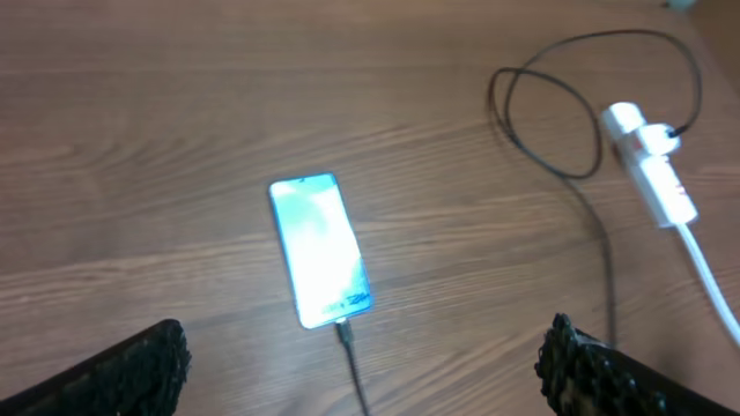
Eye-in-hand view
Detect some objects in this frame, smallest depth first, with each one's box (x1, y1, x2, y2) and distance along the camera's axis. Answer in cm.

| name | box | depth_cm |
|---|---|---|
| black charging cable | [335, 318, 370, 416] | 37.8 |
| white smartphone | [269, 173, 373, 329] | 39.2 |
| white power strip | [602, 103, 740, 346] | 55.0 |

